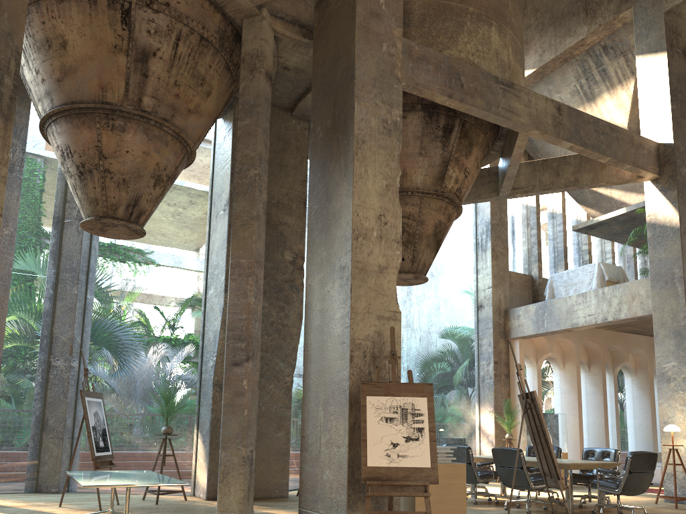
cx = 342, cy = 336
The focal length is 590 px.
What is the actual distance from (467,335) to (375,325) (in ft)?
171

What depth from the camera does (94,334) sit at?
38.1m

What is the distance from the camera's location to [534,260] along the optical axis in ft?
49.0

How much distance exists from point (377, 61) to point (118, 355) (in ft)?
114

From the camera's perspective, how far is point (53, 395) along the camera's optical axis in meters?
9.56

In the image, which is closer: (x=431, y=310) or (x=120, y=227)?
(x=120, y=227)

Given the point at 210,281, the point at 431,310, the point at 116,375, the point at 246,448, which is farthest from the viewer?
the point at 431,310

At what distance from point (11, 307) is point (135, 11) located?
111 ft

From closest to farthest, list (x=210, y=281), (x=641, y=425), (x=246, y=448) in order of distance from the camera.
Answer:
(x=246, y=448) → (x=210, y=281) → (x=641, y=425)

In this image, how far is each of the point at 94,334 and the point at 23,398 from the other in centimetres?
638

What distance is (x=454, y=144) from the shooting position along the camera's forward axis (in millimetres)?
9350

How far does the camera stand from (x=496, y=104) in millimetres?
8684

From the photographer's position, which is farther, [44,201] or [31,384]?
[44,201]

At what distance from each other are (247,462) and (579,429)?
1038 cm

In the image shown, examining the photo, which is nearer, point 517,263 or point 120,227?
point 120,227

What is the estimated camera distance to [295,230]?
32.1 feet

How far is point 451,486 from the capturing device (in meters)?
6.77

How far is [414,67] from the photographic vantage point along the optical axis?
798 cm

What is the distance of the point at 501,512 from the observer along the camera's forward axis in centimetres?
818

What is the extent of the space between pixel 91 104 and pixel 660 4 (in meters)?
10.2

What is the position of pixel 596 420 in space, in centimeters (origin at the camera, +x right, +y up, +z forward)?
(653, -217, 1517)

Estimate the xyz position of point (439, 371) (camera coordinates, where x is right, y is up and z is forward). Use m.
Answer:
(9.02, -3.22, 54.86)

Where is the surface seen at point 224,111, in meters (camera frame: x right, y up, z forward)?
(-1.99, 3.78, 9.89)
